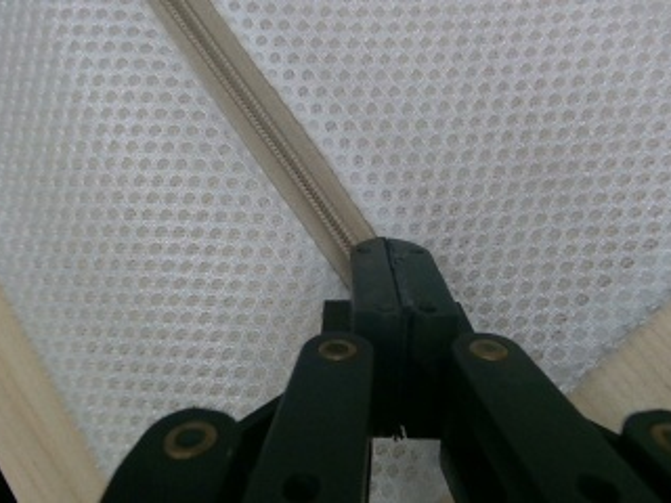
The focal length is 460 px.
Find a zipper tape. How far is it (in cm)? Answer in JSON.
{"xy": [261, 126], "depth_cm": 12.1}
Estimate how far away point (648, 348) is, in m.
0.10
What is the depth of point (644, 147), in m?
0.11
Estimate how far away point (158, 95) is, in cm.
12.5
